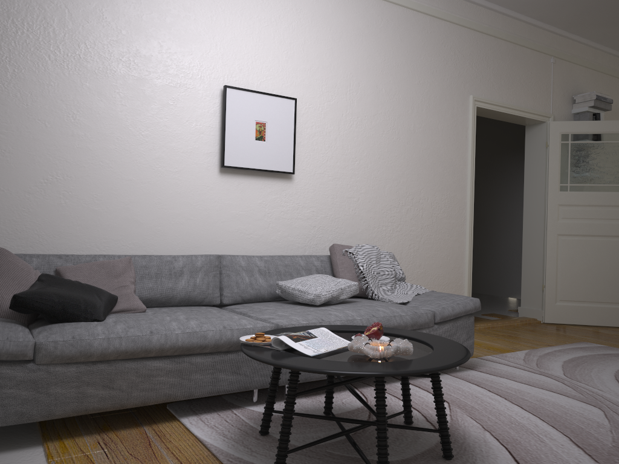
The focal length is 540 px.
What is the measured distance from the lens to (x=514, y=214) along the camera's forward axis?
8316mm

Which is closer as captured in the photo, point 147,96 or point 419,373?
point 419,373

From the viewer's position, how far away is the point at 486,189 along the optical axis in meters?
8.80

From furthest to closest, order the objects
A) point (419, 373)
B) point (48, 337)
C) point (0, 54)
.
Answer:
1. point (0, 54)
2. point (48, 337)
3. point (419, 373)

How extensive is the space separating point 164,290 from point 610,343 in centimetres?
385

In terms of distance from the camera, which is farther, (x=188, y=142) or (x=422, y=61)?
(x=422, y=61)

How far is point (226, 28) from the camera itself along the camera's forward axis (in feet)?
12.5

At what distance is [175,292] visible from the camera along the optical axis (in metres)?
3.21

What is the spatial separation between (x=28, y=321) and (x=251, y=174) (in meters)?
1.82

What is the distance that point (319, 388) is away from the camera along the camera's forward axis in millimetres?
2097

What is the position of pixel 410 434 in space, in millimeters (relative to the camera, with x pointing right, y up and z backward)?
(354, -903, -2393)

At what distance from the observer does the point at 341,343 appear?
2.21 m

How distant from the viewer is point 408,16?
4723 millimetres

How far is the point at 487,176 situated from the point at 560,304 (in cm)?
352

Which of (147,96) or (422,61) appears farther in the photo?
(422,61)

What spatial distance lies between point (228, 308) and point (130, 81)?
1.59 meters

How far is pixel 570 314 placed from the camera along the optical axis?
5.68 metres

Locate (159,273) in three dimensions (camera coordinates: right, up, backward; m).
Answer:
(-1.03, -0.25, -3.20)

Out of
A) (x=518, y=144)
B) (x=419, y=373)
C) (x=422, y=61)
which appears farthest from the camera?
(x=518, y=144)

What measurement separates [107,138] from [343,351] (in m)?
2.21

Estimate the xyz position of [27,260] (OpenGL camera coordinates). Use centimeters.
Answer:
(-163, -15, -288)

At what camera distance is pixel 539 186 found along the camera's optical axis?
5.85 metres

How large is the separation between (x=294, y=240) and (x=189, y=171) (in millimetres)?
947
